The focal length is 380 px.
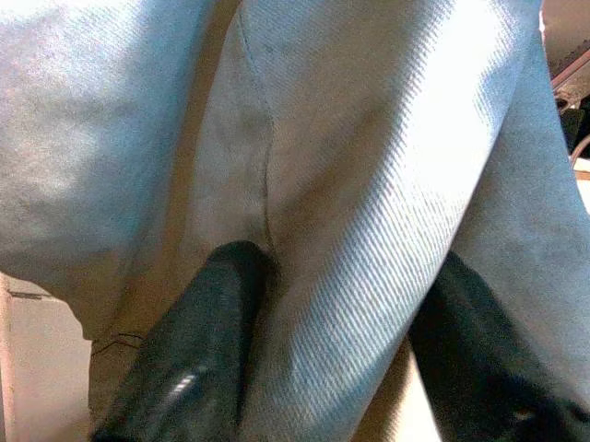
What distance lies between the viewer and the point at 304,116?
0.09m

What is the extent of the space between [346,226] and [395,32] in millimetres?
36

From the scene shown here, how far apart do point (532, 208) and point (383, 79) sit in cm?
5.0

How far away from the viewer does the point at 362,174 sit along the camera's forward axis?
0.216ft

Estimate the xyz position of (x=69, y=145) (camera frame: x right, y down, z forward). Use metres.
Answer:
(-0.072, -0.024, 0.118)

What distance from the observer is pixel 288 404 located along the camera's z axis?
0.200ft

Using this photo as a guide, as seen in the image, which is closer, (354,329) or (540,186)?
(354,329)

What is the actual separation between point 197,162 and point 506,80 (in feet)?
0.29

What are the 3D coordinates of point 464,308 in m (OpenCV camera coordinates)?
(0.028, 0.015, 0.063)

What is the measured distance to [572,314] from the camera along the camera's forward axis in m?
0.09

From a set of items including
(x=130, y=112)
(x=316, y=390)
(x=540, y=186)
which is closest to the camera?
(x=316, y=390)

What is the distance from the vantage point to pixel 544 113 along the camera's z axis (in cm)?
8.6

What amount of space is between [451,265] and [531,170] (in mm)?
36

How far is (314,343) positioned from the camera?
61 millimetres

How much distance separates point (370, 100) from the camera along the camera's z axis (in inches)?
2.74

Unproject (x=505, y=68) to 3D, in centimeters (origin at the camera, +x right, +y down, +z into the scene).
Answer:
(3.9, -2.8, 7.0)

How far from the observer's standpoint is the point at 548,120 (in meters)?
0.09

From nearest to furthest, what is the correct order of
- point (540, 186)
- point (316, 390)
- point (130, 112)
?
point (316, 390), point (540, 186), point (130, 112)

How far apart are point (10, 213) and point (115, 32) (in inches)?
2.68

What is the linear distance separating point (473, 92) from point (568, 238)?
0.151ft

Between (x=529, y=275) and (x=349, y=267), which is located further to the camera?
(x=529, y=275)

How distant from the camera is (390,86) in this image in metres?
0.07
